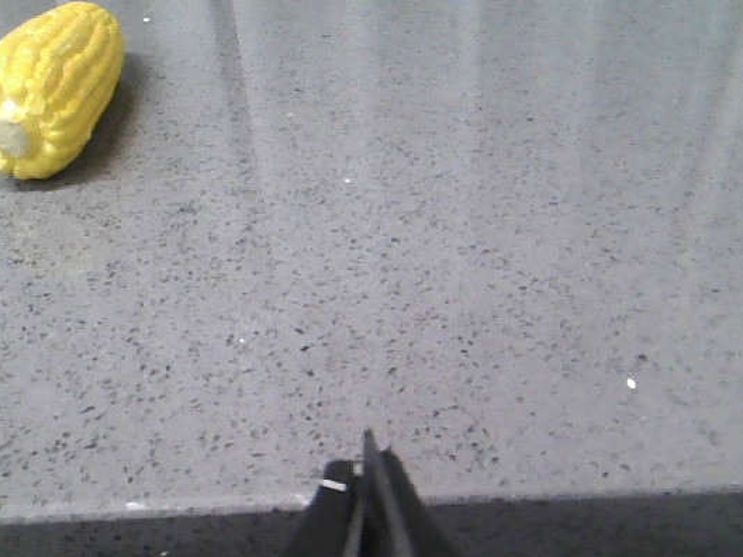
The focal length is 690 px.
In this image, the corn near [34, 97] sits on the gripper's left.
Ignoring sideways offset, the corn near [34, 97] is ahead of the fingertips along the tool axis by 7.6 inches.
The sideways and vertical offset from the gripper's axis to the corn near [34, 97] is 5.2 inches left and 2.2 inches up.
